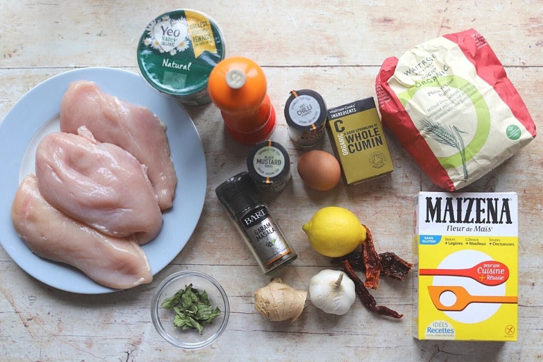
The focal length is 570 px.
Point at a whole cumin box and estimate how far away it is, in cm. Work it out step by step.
Pixel: (359, 141)
Edge pixels: (348, 103), (369, 179)
Size in pixels = √((369 - 348)² + (179 - 103)²) = 79 px
Actual size ≈ 9.4 cm
Distance = focal length · actual size / size in pixels = 570 · 9.4 / 79 = 67.8 cm
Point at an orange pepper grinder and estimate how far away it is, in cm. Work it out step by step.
Pixel: (242, 100)
Edge pixels: (226, 59), (258, 141)
Size in pixels = √((258 - 226)² + (141 - 59)²) = 88 px
Actual size ≈ 8.8 cm
Distance = focal length · actual size / size in pixels = 570 · 8.8 / 88 = 57.0 cm
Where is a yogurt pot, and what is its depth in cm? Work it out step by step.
Pixel: (181, 54)
Edge pixels: (177, 98), (185, 8)
Size in pixels = √((185 - 177)² + (98 - 8)²) = 90 px
Actual size ≈ 9.9 cm
Distance = focal length · actual size / size in pixels = 570 · 9.9 / 90 = 62.7 cm
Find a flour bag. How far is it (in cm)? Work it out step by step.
Pixel: (453, 108)
Edge pixels: (404, 54), (501, 162)
Size in pixels = √((501 - 404)² + (162 - 54)²) = 145 px
Actual size ≈ 16.7 cm
Distance = focal length · actual size / size in pixels = 570 · 16.7 / 145 = 65.6 cm
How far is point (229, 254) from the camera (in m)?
0.711
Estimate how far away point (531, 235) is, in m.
0.701
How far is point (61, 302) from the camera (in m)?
0.711
